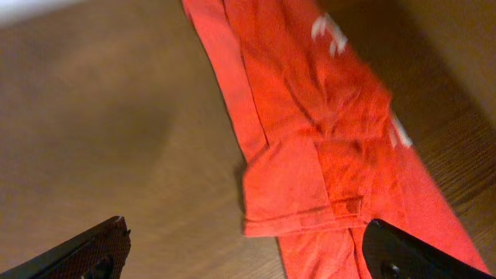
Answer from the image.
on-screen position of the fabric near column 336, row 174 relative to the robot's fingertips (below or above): above
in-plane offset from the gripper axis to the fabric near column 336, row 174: right: 10 cm and down: 7 cm
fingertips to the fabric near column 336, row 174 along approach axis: 15 cm
